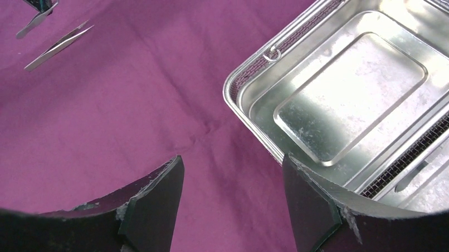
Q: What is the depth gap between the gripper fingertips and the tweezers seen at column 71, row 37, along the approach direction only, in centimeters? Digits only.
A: 28.8
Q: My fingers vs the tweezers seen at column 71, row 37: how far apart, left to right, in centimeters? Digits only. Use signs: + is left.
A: 26.6
